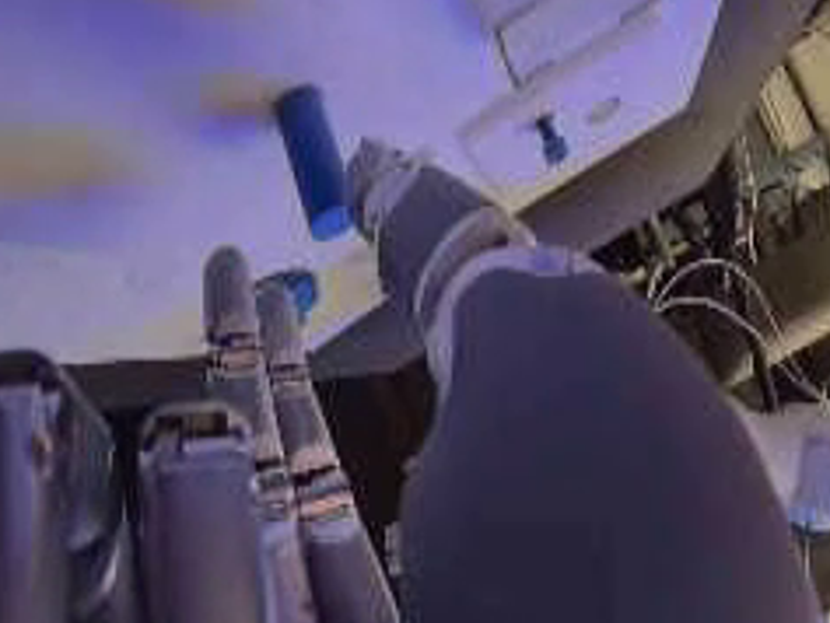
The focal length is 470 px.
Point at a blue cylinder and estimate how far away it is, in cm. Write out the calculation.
Location: (302, 120)
Edge pixels: (293, 88), (337, 232)
Span in the image = sqrt((337 - 293)^2 + (232 - 88)^2) = 151 px
Physical span: about 4.4 cm
Distance from the camera = focal length * physical span / span in the image = 470 * 4.4 / 151 = 13.7 cm
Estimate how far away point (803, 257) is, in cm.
119.2
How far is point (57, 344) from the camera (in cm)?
20.7
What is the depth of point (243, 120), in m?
0.152
